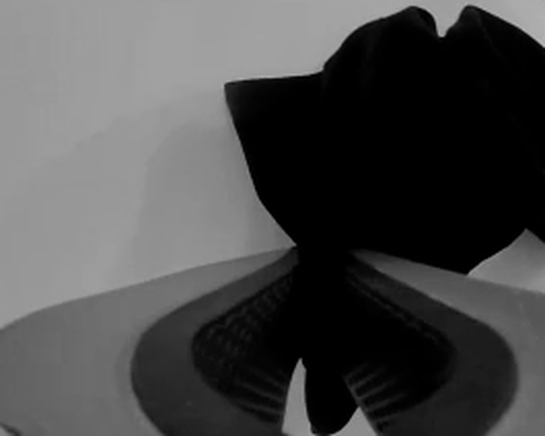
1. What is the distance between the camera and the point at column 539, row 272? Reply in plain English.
The point at column 539, row 272 has a depth from the camera of 19.5 cm.
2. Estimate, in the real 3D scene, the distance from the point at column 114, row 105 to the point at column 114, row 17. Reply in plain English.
The segment joining the point at column 114, row 105 and the point at column 114, row 17 has a length of 8.0 cm.
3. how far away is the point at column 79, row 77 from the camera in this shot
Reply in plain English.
Seen from the camera, the point at column 79, row 77 lies at a depth of 17.9 cm.
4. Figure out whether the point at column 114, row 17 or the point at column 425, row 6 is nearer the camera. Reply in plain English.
Of the point at column 425, row 6 and the point at column 114, row 17, the lower depth value goes to the point at column 114, row 17.
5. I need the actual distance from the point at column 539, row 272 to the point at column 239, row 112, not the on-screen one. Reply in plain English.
The estimated distance from the point at column 239, row 112 to the point at column 539, row 272 is 24.6 cm.
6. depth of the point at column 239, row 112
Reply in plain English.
From the lens, the point at column 239, row 112 is about 18.9 cm away.
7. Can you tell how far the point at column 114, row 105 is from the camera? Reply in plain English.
The image puts the point at column 114, row 105 at a depth of 17.9 cm.
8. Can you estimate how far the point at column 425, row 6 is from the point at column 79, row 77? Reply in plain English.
The 3D distance between the point at column 79, row 77 and the point at column 425, row 6 comes to 32.5 cm.
